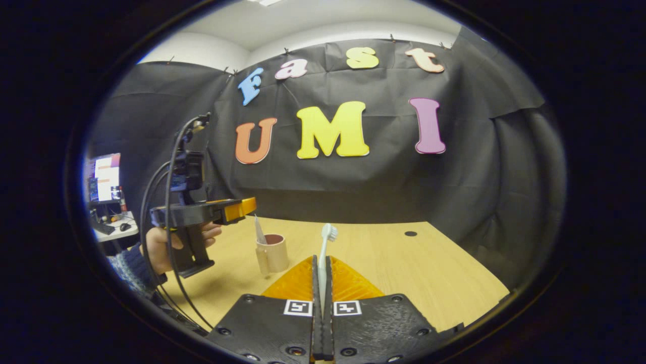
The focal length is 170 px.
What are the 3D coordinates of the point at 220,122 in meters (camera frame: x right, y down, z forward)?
(-0.825, -0.566, 0.990)

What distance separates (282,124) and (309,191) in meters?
0.464

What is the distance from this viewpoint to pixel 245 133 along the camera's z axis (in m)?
0.929

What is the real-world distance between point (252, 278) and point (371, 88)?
39.93 inches

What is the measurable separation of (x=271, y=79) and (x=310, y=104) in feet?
1.590

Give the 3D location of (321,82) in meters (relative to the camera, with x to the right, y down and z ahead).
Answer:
(-0.026, -0.697, 0.780)

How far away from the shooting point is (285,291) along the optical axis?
81 millimetres

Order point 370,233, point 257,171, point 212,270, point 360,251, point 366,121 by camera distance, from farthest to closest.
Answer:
1. point 257,171
2. point 366,121
3. point 370,233
4. point 360,251
5. point 212,270

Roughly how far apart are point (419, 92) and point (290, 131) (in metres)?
0.737

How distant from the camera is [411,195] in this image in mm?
666

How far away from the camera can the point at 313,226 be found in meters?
0.716

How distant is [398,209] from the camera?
0.696 metres

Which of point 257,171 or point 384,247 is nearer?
point 384,247

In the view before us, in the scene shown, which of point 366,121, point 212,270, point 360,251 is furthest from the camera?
point 366,121

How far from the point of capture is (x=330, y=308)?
0.065m

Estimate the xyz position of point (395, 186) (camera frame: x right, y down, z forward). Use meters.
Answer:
(0.311, 0.000, 0.682)

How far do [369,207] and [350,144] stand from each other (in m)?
0.346

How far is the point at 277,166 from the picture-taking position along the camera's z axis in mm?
848

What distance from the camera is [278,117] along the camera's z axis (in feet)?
2.827

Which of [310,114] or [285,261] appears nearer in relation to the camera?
[285,261]

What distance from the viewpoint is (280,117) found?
0.858 meters

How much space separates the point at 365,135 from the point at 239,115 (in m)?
0.919
